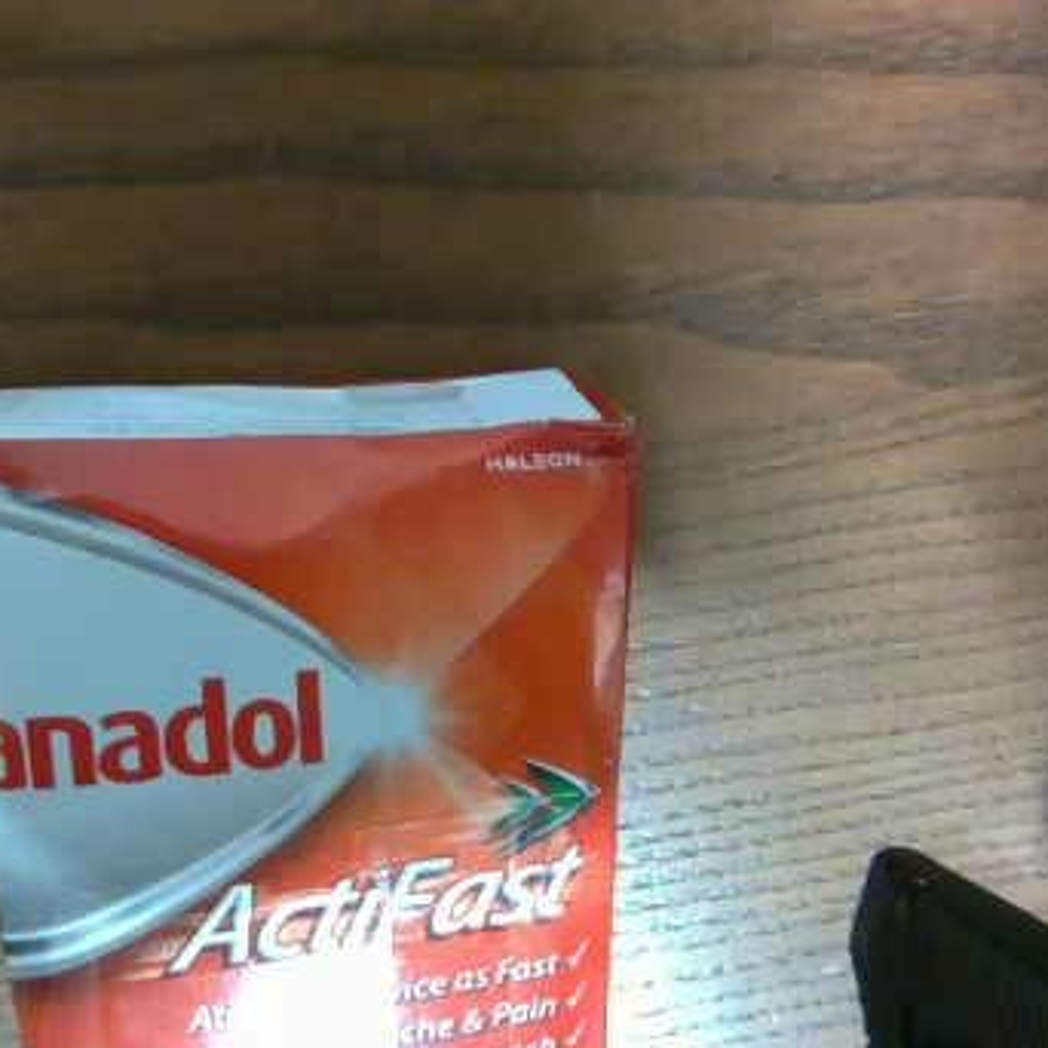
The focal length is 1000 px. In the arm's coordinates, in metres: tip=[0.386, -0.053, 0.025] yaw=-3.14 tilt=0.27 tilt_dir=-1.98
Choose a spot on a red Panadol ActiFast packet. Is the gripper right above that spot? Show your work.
Red Panadol ActiFast packet: at (268, 586)
Where the gripper would land: (377, 905)
Error right in the image ≈ -0.010 m
Error up in the image ≈ 0.031 m
Image right, in the arm's axes = (cos(yaw), sin(yaw)) = (cos(-3.14), sin(-3.14)) = (-1.000, -0.002)
Image up, in the arm's axes = (-sin(yaw), cos(yaw)) = (0.002, -1.000)
Move = error right · image right + error up · image up = -0.010 · (-1.000, -0.002) + 0.031 · (0.002, -1.000) = (0.010, -0.031) m
Target = tip + move = (0.386, -0.053) + (0.010, -0.031) = (0.396, -0.084) m
Distance to move = √(0.010² + (-0.031)²) = 0.033 m
Lined up (within 0.02 m)? 0.033 ≥ 0.02, so no
